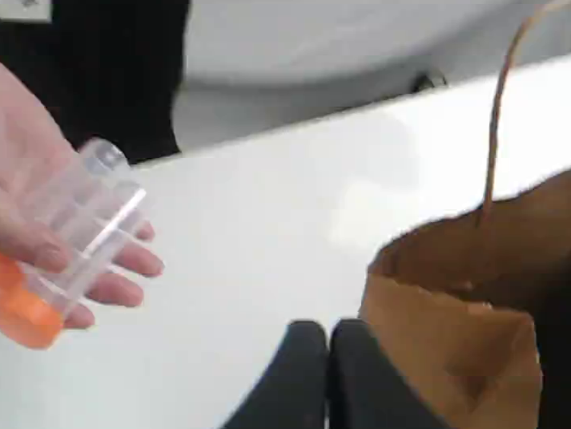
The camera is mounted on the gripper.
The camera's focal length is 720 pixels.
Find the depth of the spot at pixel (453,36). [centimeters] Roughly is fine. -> About 146 cm from the camera.
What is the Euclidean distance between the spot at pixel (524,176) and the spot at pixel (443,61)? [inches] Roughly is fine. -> Straight line: 34 in.
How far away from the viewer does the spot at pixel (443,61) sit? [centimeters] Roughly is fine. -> The camera is 150 cm from the spot at pixel (443,61).
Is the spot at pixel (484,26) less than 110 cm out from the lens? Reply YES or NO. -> NO
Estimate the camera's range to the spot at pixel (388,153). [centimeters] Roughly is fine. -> I'd estimate 71 cm.
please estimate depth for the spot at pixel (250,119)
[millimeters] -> It's 1458 mm away.
